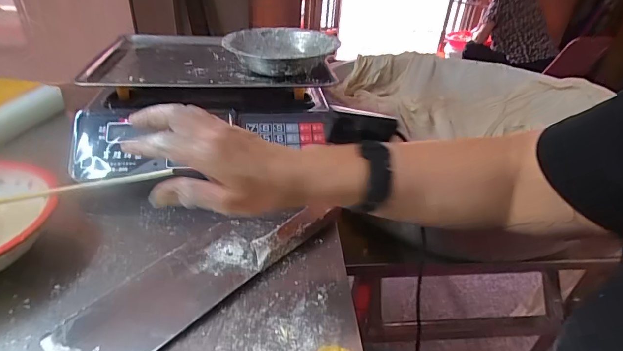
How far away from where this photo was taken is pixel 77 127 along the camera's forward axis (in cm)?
44.0

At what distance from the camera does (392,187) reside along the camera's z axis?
327 mm

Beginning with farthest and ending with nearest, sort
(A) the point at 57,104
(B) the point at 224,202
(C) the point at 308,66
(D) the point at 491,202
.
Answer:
(A) the point at 57,104
(C) the point at 308,66
(D) the point at 491,202
(B) the point at 224,202

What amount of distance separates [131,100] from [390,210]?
0.372m

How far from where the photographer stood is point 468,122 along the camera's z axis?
877 mm

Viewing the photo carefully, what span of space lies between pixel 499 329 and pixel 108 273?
77.5cm

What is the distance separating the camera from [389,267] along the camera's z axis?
640mm

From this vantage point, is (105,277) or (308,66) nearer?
(105,277)

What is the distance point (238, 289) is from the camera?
1.148ft

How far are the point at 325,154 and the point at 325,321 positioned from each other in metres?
0.148

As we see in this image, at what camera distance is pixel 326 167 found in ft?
1.036

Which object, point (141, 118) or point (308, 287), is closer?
point (141, 118)

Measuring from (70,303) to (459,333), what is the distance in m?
0.731

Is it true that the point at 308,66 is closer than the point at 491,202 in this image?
No

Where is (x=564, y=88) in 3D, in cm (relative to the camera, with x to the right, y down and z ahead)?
(55.3, -19.1, 82.8)

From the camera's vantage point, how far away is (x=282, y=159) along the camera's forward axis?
306mm

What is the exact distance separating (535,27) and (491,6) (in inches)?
10.91

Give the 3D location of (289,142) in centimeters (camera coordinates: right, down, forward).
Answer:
(-2.9, -4.4, 49.2)

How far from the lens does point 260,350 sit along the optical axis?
30.7cm

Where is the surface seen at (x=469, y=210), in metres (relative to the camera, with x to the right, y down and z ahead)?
(0.142, 0.032, 0.341)

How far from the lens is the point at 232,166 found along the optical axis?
0.914 feet

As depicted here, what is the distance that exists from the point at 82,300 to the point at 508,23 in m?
2.536

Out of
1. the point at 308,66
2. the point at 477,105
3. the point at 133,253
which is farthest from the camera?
the point at 477,105
